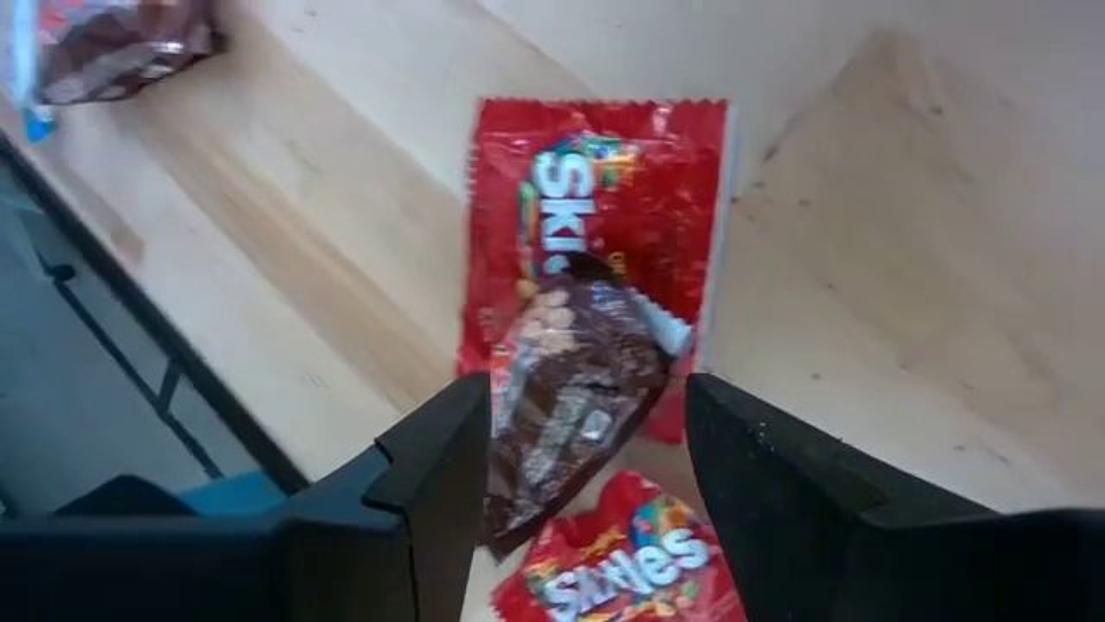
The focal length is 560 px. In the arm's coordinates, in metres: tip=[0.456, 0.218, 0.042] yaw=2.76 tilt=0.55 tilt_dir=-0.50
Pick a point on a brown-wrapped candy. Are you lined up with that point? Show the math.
Brown-wrapped candy: pixel (577, 396)
Where the gripper would land: (642, 369)
Gap right in the picture ≈ -0.017 m
Gap up in the picture ≈ -0.012 m
Picture right, in the arm's axes = (cos(yaw), sin(yaw)) = (cos(2.76), sin(2.76)) = (-0.928, 0.372)
Picture up, in the arm's axes = (-sin(yaw), cos(yaw)) = (-0.372, -0.928)
Move = gap right × picture right + gap up × picture up = -0.017 × (-0.928, 0.372) + (-0.012) × (-0.372, -0.928) = (0.020, 0.005) m
New position = tip + move = (0.456, 0.218) + (0.020, 0.005) = (0.476, 0.223) m
Distance to move = √(0.020² + 0.005²) = 0.021 m
Lined up (within 0.02 m)? 0.021 ≥ 0.02, so no
